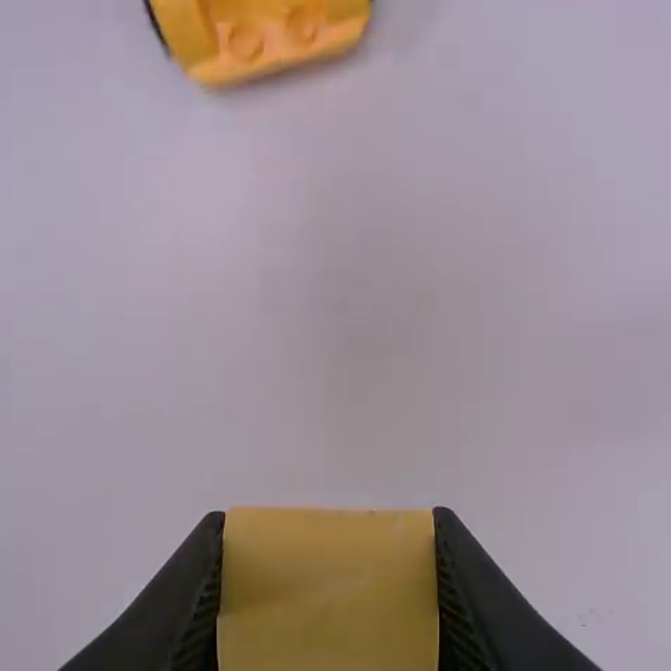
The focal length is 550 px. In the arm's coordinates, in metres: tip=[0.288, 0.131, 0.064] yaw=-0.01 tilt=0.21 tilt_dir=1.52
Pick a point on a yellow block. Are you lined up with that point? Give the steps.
Yellow block: pixel (329, 593)
Where the gripper would land: (331, 542)
Offset right in the image ≈ 0.000 m
Offset up in the image ≈ 0.003 m
Image right, in the arm's axes = (cos(yaw), sin(yaw)) = (cos(-0.01), sin(-0.01)) = (1.000, -0.010)
Image up, in the arm's axes = (-sin(yaw), cos(yaw)) = (0.010, 1.000)
Move = offset right × image right + offset up × image up = 0.000 × (1.000, -0.010) + 0.003 × (0.010, 1.000) = (0.000, 0.003) m
New position = tip + move = (0.288, 0.131) + (0.000, 0.003) = (0.288, 0.134) m
Length of the move = √(0.000² + 0.003²) = 0.003 m
Lined up (within 0.02 m)? 0.003 < 0.02, so yes
